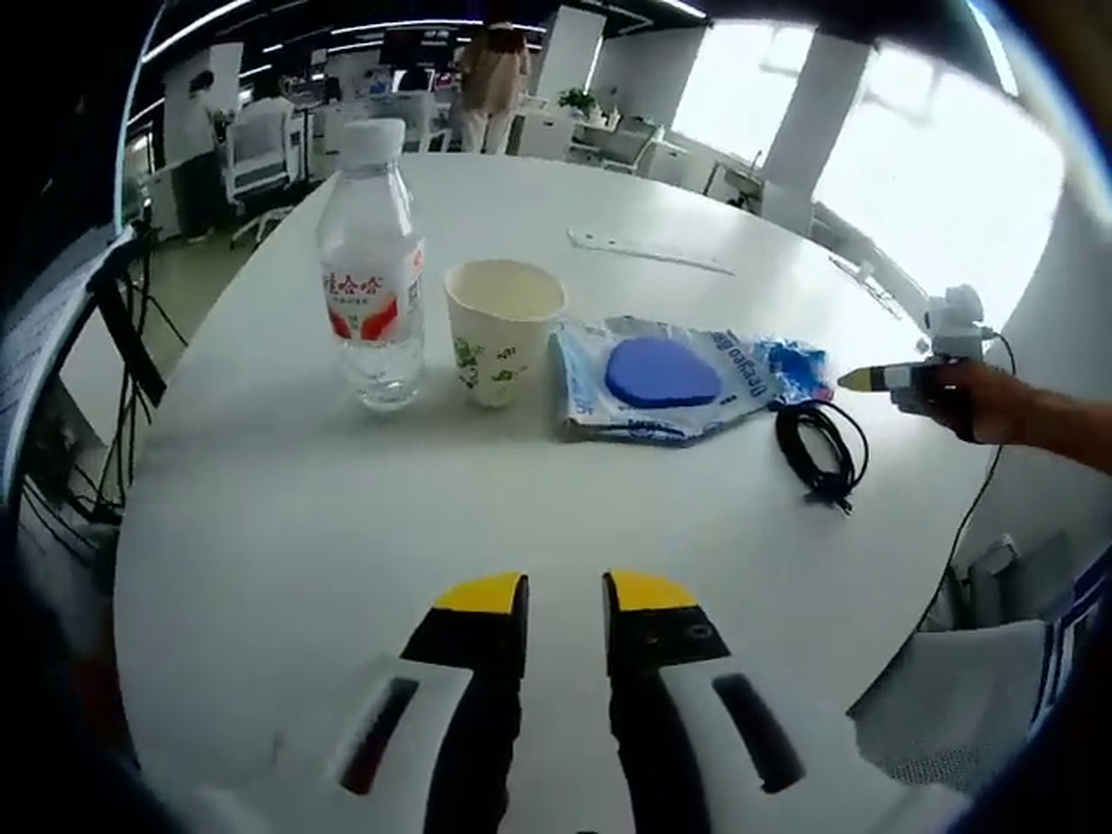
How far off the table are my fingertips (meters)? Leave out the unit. 0.067
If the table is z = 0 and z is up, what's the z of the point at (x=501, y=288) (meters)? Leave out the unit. 0.063
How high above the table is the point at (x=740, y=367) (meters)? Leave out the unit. 0.016
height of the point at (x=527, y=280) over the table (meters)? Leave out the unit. 0.073
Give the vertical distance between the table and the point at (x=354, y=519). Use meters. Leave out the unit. 0.000
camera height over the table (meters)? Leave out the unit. 0.192
